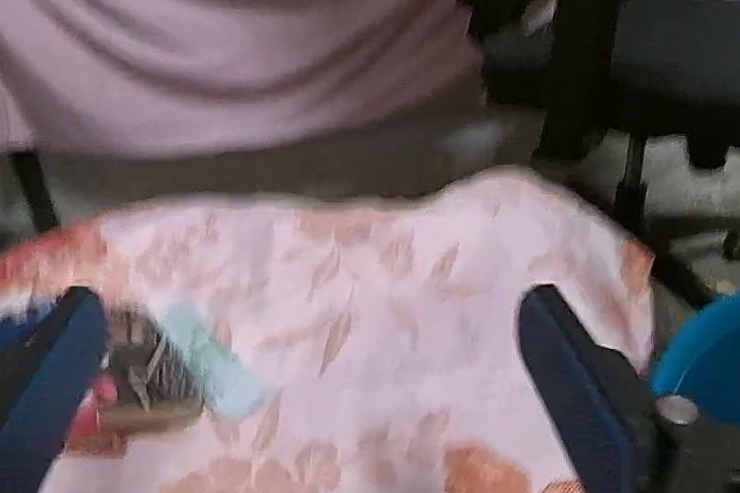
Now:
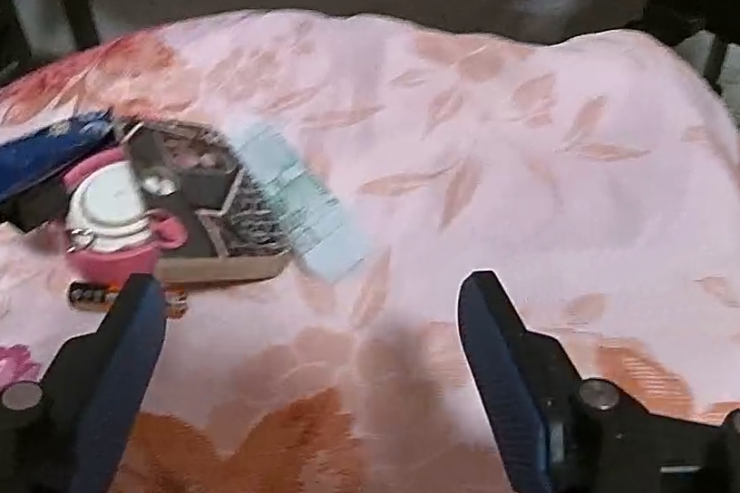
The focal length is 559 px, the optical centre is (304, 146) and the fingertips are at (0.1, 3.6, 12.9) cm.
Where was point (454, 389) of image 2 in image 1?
[330, 491]
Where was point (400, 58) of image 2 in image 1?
[286, 238]
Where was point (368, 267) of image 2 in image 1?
[264, 407]
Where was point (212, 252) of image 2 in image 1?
[140, 405]
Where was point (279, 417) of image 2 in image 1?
out of view
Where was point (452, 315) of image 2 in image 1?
[329, 437]
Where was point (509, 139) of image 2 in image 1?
[376, 292]
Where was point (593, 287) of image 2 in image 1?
[442, 403]
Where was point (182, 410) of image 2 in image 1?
out of view
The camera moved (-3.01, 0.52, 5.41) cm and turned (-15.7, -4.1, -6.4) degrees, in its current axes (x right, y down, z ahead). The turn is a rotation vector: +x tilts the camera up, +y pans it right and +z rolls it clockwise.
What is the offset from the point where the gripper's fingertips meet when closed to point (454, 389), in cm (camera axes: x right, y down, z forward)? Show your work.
In image 1: (330, 491)
Lens distortion: too large to triangulate
Depth ~ 13.7 cm
Right of the camera ~ 4.1 cm
Down from the camera ~ 6.6 cm
Offset = (right, down, depth) - fingertips = (4.1, 6.6, 13.7) - (0.1, 3.6, 12.9) = (4.0, 3.0, 0.8) cm
Would the fingertips close on that exact spot? no
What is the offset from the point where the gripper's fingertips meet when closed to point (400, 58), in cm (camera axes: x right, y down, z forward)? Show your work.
In image 1: (286, 238)
Lens distortion: small
Without the rotation = (286, 238) rotated by (15.7, 4.1, 6.4) degrees = (325, 84)
Disparity in x = 325 - 400 = -75 px
Pixels from centre = 325 - 304 = 21 px
Depth = (focal length * move right - pixels from centre * move ahead) / disparity = (559 * (-3.01) - 21 * 5.41) / (-75) = (-1682.59 - 113.61) / (-75) = -1796.2 / (-75) = 23.9 cm
Right of the camera ~ 4.2 cm
Down from the camera ~ -3.9 cm
Offset = (right, down, depth) - fingertips = (4.2, -3.9, 23.9) - (0.1, 3.6, 12.9) = (4.1, -7.5, 11.0) cm
Would the fingertips close on that exact spot? no
